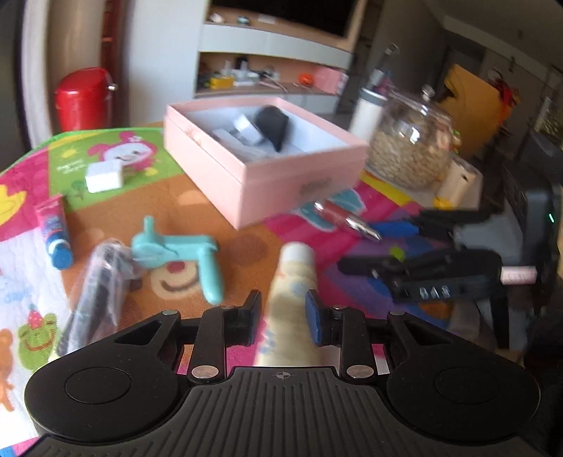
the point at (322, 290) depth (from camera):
22cm
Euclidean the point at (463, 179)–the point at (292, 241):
62cm
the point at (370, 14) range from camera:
210cm
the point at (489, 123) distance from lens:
149cm
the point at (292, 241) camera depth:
26cm
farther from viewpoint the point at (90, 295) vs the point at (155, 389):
the point at (90, 295)
